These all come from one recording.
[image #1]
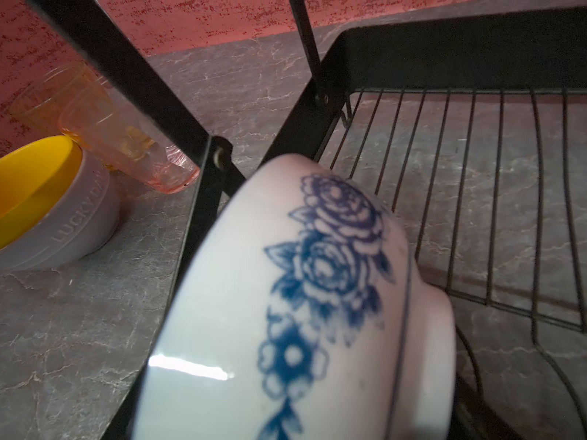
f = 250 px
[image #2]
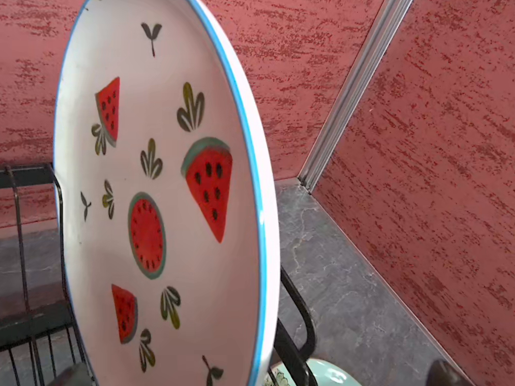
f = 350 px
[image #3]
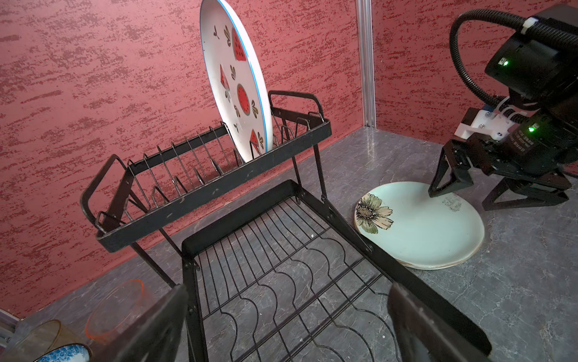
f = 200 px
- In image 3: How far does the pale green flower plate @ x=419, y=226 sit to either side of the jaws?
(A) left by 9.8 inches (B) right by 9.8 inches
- B
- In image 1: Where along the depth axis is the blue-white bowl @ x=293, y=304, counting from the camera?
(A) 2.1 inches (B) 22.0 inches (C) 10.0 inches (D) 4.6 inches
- A
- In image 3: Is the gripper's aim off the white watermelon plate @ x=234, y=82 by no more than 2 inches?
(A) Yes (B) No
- B
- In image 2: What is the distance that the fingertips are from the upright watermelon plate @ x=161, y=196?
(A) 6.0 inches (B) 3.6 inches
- B
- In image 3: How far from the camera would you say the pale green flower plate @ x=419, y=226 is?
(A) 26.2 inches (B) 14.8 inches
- B
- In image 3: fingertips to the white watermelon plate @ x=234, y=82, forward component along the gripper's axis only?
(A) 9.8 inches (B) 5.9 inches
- A
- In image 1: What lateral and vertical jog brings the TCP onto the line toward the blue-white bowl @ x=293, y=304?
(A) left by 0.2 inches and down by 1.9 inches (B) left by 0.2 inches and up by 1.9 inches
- B
